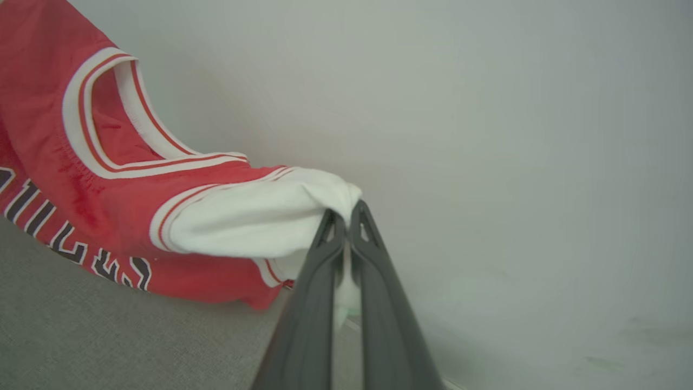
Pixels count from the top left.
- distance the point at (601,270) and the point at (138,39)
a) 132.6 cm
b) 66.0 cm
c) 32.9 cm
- b) 66.0 cm
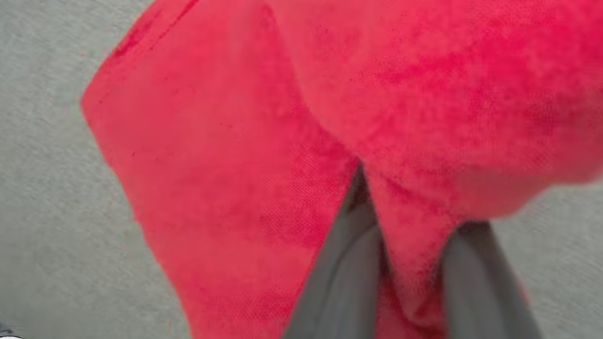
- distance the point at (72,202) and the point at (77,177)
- 1.3 cm
